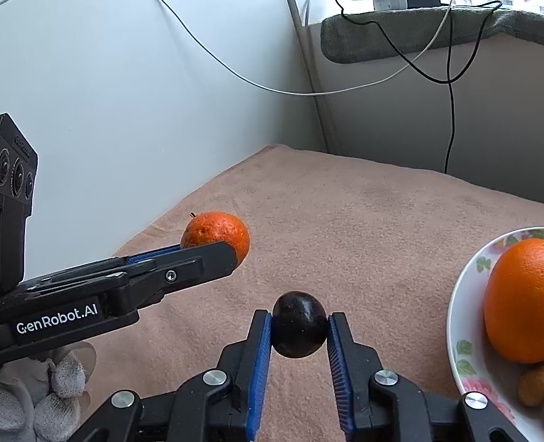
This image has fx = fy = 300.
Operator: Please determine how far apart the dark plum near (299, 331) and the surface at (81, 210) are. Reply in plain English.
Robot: Just about 33.2 centimeters.
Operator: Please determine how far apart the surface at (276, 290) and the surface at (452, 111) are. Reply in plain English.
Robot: Just about 35.5 centimeters.
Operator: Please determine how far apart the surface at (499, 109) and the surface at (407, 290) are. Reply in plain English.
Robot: Just about 30.9 centimeters.
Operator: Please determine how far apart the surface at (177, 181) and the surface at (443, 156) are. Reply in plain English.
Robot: Just about 40.4 centimeters.
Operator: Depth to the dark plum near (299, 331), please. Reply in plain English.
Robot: Close to 11.1 centimeters.
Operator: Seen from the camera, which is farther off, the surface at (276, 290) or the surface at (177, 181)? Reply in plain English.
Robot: That would be the surface at (177, 181).
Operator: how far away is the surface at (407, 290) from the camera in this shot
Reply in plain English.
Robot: It's about 20.5 centimeters away.
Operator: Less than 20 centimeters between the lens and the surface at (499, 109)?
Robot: no
